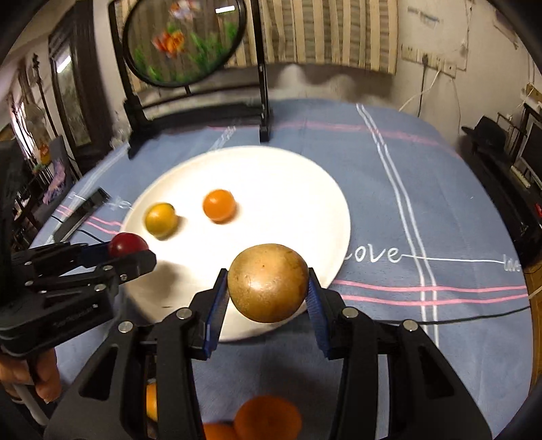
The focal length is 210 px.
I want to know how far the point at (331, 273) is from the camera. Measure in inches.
6.0 in

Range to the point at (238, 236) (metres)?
0.222 m

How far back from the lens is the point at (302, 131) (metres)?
0.374 m

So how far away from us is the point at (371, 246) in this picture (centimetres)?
19.4 cm

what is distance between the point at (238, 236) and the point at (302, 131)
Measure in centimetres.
26.3 cm

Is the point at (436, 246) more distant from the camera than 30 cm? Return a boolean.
false

